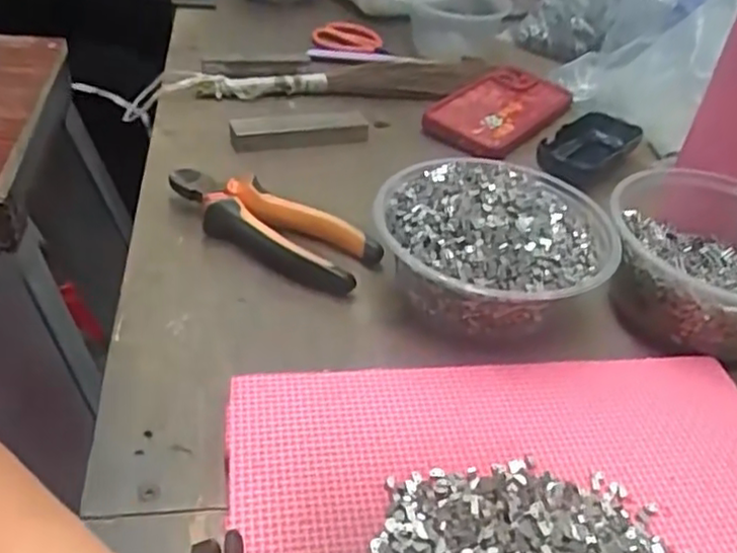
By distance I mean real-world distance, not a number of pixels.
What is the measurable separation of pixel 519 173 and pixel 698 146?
0.155 meters

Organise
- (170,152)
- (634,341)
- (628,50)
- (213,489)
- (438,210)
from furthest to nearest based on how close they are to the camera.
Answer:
1. (628,50)
2. (170,152)
3. (634,341)
4. (438,210)
5. (213,489)

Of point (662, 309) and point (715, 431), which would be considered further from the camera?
point (662, 309)

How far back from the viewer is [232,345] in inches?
14.76

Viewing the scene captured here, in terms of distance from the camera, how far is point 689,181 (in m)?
0.442

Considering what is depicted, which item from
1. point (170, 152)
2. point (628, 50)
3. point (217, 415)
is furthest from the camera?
point (628, 50)

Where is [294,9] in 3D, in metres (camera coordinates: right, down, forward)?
(-0.087, -0.311, 0.801)

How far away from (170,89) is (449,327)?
0.355 meters

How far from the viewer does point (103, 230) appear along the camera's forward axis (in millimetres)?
882

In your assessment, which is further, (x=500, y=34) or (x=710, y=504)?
(x=500, y=34)

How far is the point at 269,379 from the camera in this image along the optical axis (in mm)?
338

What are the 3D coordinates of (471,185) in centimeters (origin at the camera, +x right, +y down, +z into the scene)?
(5.8, -5.1, 38.8)

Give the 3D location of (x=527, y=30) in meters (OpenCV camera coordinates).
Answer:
(0.177, -0.273, 0.764)

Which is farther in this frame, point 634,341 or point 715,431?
point 634,341

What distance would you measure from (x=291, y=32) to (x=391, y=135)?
0.261 meters

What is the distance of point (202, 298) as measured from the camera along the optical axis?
1.304ft

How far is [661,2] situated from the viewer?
0.630m

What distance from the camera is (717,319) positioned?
14.46 inches

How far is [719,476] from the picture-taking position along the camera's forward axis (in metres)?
0.317

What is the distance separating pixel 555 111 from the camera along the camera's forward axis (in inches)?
24.70

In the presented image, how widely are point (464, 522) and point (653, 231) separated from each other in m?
0.227

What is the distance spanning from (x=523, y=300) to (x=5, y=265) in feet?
1.458

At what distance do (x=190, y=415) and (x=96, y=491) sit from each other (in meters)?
0.054
